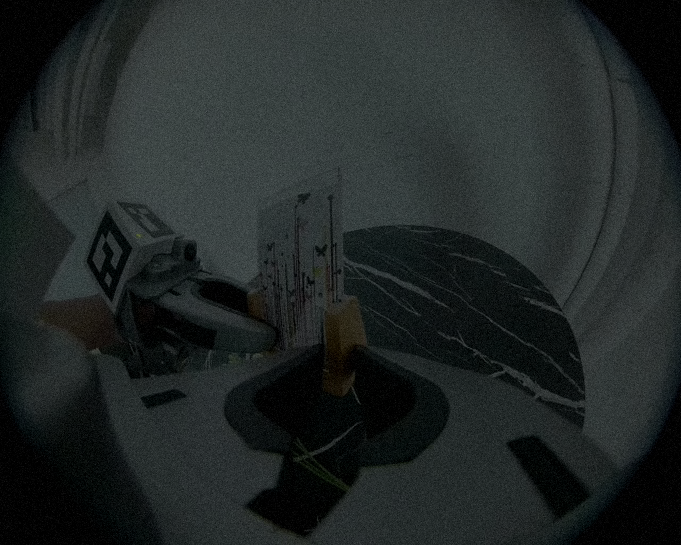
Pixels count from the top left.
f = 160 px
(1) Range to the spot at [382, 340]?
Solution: Approx. 8.7in
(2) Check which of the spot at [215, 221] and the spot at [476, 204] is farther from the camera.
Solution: The spot at [215, 221]
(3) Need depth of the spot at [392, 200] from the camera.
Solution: Approx. 19.0in
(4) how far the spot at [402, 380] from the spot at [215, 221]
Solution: Approx. 42.2in
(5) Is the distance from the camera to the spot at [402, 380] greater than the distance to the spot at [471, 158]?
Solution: No
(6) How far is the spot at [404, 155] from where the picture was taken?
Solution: Approx. 15.5in
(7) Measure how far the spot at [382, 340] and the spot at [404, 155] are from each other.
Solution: Approx. 19.2in
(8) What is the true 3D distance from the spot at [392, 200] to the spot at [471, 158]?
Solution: Approx. 11.1in
